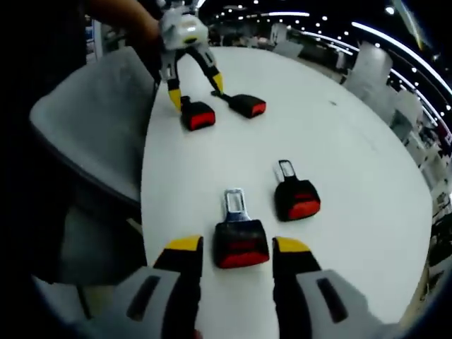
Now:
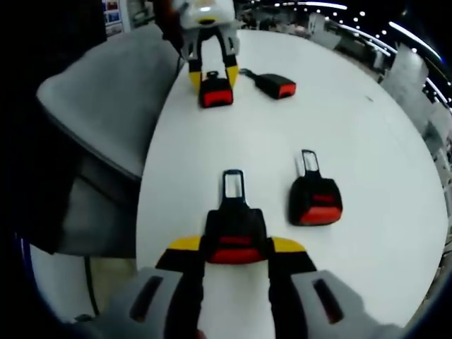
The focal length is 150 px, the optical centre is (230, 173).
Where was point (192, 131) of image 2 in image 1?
[181, 154]
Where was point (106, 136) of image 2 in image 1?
[103, 162]
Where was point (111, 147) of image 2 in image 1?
[108, 173]
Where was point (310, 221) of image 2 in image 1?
[295, 215]
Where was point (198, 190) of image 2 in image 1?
[197, 205]
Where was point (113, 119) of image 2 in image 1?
[106, 145]
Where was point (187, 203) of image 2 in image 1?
[190, 217]
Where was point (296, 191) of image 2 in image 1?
[279, 194]
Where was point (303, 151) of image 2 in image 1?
[280, 161]
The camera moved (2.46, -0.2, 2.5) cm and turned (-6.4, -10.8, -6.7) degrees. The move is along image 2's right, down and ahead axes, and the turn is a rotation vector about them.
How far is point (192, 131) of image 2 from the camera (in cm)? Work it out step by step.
Same point in image 1: (181, 154)
Lens distortion: small
Without the rotation = (181, 154) rotated by (6.4, 10.8, 6.7) degrees = (213, 134)
Disparity in x = 213 - 192 = 21 px
Pixels from centre = 213 - 230 = -17 px
Depth = (focal length * move right - pixels from centre * move ahead) / disparity = (150 * 2.46 - (-17) * 2.5) / 21 = (369 - (-42.5)) / 21 = 411.5 / 21 = 19.6 cm
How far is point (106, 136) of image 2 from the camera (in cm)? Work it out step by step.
Same point in image 1: (103, 162)
Lens distortion: too large to triangulate
Depth ~ 12.9 cm
